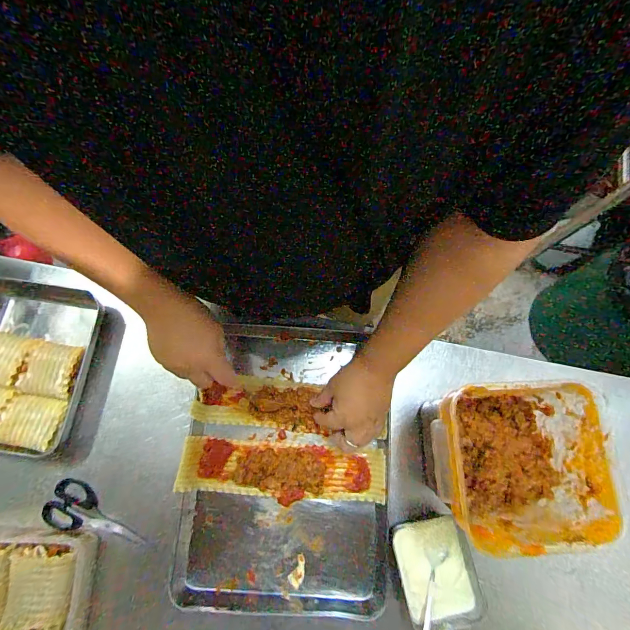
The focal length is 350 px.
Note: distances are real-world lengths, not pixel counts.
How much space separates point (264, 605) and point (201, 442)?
241mm

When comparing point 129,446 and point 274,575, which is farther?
point 129,446

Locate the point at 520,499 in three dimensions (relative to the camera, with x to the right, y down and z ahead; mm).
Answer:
(245, 220, 423)

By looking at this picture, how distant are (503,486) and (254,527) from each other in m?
0.35

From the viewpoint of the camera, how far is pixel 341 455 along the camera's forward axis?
1.797 feet

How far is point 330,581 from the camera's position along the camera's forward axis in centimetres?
50.2

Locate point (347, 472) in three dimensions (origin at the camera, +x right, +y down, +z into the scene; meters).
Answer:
(0.049, 0.239, 0.540)

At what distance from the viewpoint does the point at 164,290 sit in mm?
437

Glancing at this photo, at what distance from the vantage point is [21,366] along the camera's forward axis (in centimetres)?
54.1

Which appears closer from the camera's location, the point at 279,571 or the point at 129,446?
the point at 279,571

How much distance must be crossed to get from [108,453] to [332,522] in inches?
14.21

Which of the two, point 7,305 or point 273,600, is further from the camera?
point 7,305

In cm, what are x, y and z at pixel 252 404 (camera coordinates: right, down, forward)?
(-10.0, 14.3, 56.5)

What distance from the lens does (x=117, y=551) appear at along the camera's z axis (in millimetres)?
505

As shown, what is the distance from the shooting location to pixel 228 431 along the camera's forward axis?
55.0cm

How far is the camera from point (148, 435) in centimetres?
56.2

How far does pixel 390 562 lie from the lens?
0.49 m

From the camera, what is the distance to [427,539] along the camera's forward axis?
49.9 cm

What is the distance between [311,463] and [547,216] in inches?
17.02

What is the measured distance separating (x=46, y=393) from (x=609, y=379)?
91.7 cm

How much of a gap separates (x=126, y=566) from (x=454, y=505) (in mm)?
455
